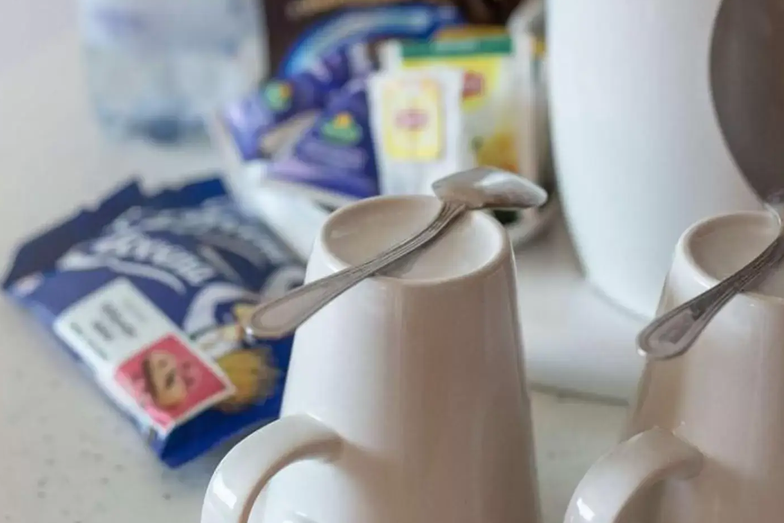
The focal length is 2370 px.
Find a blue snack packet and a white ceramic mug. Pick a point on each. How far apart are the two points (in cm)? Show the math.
Blue snack packet: at (164, 307), depth ≈ 75.5 cm
White ceramic mug: at (394, 445), depth ≈ 61.0 cm
Gap across the image ≈ 7.7 cm
Depth gap = 75.5 - 61.0 = 14.5 cm
Straight-line distance = √(gap across the image² + depth gap²) = √(7.7² + 14.5²) = 16.4 cm
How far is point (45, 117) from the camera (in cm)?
94.7
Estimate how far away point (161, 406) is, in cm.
70.8
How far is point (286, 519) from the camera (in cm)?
62.9
